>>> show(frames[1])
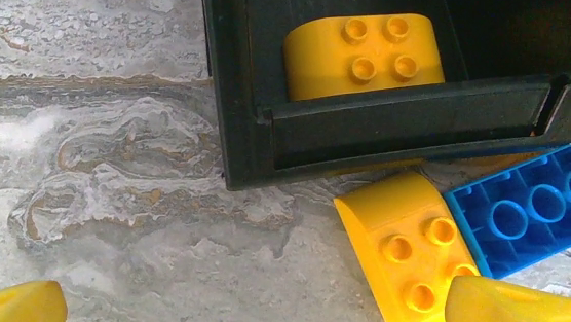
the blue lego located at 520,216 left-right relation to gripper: right
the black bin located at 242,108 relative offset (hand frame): 0.1 inches to the left; 1.3 inches up; 1.5 inches forward
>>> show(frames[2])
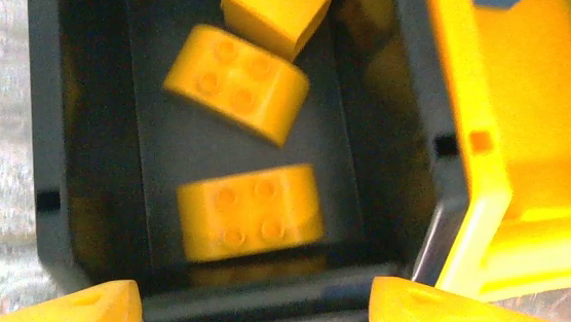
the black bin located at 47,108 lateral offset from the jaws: 2.3 inches to the left
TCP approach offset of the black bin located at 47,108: 1.5 inches
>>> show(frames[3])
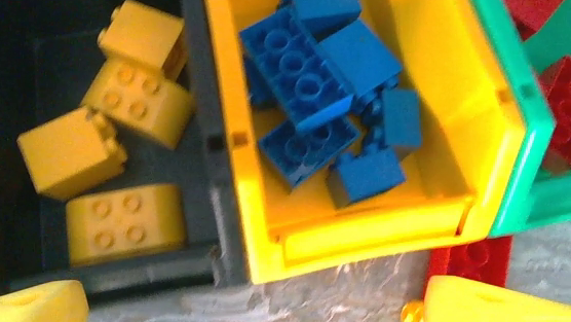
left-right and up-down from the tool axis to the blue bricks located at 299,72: 0.9 inches to the right; 0.7 inches up
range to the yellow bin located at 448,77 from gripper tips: 6.2 inches
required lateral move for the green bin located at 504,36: right
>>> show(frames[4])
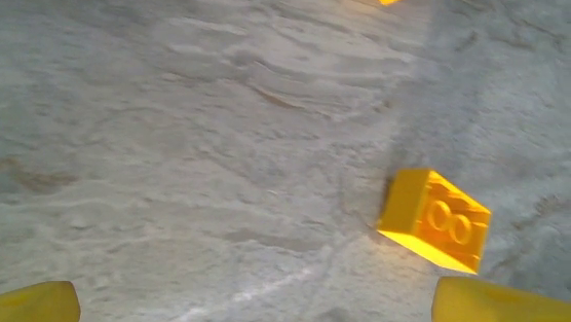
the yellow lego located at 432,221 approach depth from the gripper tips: 3.0 inches
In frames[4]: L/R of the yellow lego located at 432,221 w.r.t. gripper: right
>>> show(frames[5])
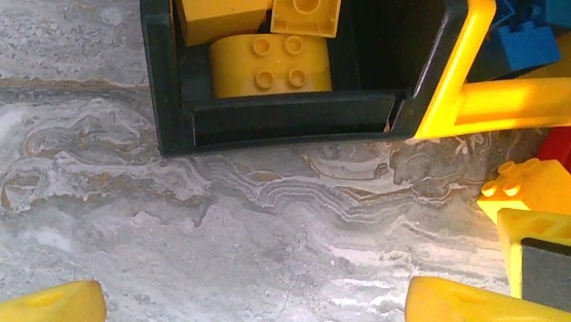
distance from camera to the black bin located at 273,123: 6.8 inches
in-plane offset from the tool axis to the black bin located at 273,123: 0.3 inches to the right; 0.3 inches up
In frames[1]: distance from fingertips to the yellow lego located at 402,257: 2.5 inches
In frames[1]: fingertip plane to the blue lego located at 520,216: 1.8 inches
